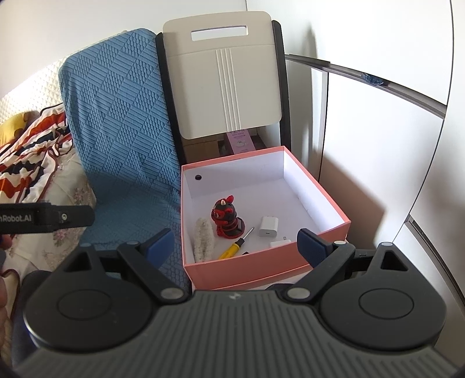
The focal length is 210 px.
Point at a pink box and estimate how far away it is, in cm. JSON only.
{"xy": [261, 261], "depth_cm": 33.6}
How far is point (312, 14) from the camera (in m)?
0.494
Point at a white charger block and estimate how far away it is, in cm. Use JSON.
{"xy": [268, 226], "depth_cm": 49.0}
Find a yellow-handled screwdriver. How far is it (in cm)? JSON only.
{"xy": [234, 247], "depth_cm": 46.1}
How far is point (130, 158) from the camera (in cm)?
61.7
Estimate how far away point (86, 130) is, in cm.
54.5
